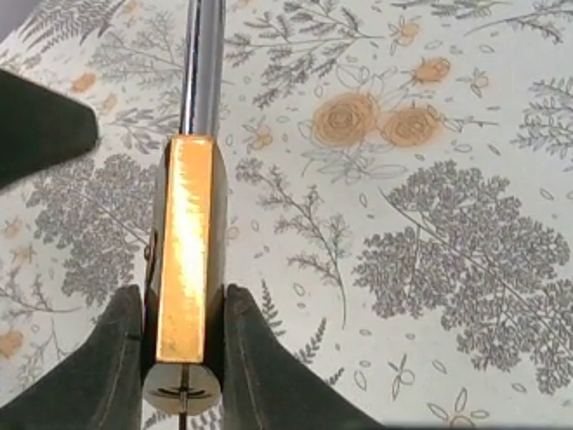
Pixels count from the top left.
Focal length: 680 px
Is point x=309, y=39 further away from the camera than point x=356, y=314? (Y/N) Y
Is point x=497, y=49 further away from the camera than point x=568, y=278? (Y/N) Y
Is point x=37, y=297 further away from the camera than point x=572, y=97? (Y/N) Y
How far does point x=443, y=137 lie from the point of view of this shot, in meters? around 0.375 m
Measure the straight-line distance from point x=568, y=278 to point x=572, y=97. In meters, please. around 0.100 m
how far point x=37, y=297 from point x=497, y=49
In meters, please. around 0.313 m
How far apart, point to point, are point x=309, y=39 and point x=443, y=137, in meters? around 0.128 m
